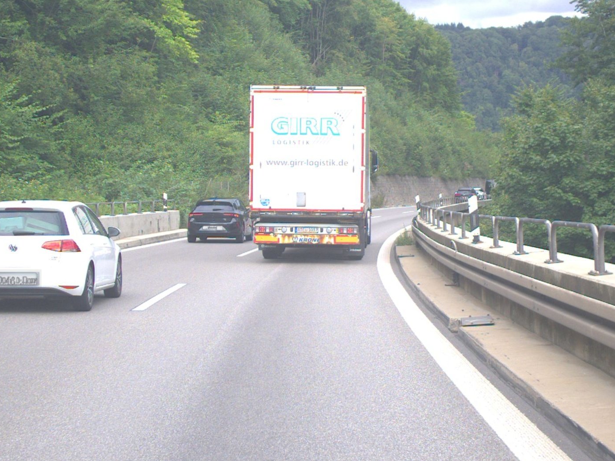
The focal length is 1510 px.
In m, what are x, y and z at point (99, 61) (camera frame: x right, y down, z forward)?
(-10.65, -8.61, 77.23)

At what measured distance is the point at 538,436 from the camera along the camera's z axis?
970cm

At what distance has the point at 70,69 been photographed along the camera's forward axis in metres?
66.9

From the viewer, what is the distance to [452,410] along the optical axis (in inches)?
429

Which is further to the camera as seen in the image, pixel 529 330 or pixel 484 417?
pixel 529 330

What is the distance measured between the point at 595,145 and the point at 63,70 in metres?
23.0

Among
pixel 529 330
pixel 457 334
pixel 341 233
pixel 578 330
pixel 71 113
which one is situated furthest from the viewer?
pixel 71 113

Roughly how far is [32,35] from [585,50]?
30.1 m

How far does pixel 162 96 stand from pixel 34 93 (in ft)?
33.1

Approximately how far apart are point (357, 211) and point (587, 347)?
65.1 ft

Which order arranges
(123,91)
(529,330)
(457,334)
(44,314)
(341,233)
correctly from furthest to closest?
(123,91) → (341,233) → (44,314) → (457,334) → (529,330)

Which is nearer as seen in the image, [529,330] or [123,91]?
[529,330]

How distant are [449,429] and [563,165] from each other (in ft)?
153

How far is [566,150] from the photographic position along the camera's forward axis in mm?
55911

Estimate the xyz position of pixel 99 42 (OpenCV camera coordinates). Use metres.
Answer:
(-9.95, -8.94, 72.02)

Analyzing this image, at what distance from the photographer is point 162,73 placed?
257 ft

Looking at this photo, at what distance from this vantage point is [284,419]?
405 inches

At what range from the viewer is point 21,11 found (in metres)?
68.2

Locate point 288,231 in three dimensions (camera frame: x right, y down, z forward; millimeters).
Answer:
(-416, 10, 32837)

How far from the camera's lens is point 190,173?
70.8m

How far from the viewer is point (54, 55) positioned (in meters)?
66.5

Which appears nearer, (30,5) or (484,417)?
(484,417)

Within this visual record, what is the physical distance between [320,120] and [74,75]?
36.6 meters
